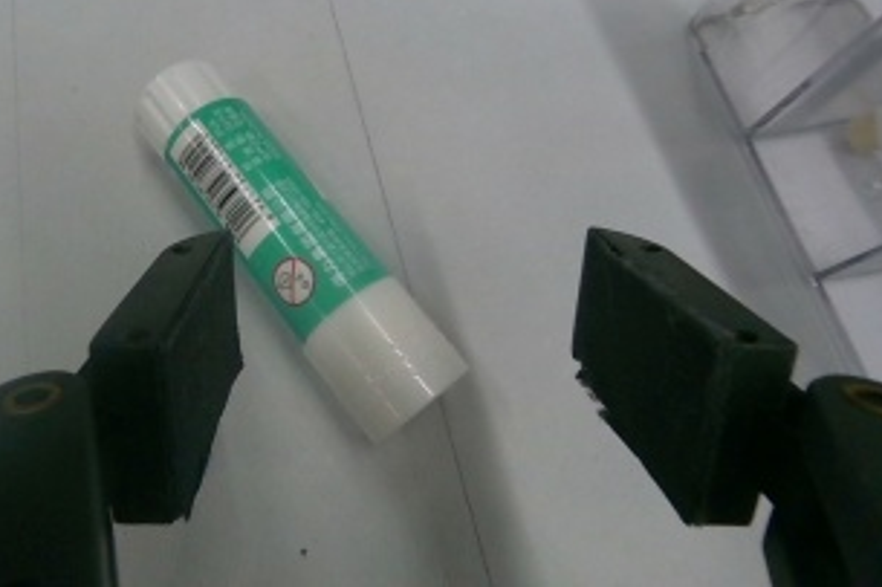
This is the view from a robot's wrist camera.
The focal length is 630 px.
the glue stick @ [388, 362], width
In m, please.
Answer:
0.022m
How far away does the glue stick @ [388, 362] sit from the point where this was shot in m?
Answer:
0.124m
